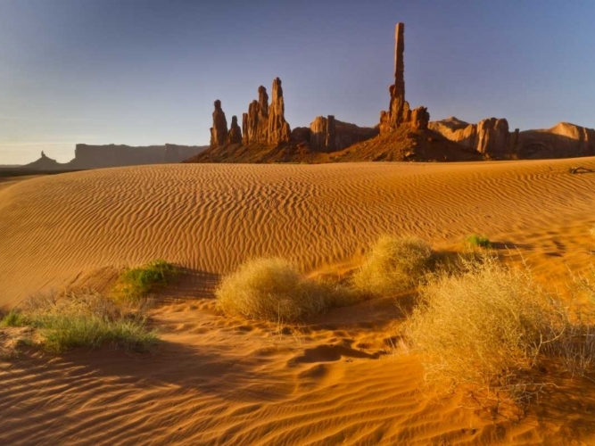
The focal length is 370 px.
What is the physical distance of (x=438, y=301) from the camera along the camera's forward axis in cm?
352

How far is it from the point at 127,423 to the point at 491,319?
280 cm

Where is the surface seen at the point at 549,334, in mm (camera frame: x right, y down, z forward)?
(1866, 830, 2724)

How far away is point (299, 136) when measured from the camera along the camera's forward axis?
77.5 m

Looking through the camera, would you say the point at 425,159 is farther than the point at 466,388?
Yes

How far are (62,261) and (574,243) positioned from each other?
12433 mm

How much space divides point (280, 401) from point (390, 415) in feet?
2.90

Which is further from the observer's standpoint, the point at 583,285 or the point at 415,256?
the point at 415,256

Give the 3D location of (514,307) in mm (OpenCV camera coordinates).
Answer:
(1623, 630, 2750)

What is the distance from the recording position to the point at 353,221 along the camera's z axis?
11.2 metres

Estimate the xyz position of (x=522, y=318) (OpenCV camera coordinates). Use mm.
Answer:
(1694, 722, 2768)

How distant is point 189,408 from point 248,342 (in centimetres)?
180

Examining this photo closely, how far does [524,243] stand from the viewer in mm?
8154

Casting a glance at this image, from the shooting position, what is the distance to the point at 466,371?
8.91 ft

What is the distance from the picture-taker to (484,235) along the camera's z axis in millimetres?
9249

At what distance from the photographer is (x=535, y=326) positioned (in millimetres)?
2724

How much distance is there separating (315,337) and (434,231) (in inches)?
242

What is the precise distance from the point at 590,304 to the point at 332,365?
3093 millimetres

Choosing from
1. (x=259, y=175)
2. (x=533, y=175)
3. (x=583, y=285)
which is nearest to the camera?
(x=583, y=285)

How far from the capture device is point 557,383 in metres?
2.59

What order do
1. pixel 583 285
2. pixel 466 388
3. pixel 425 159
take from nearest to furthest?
pixel 466 388, pixel 583 285, pixel 425 159

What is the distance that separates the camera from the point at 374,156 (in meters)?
44.5

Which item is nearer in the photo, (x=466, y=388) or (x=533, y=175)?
(x=466, y=388)
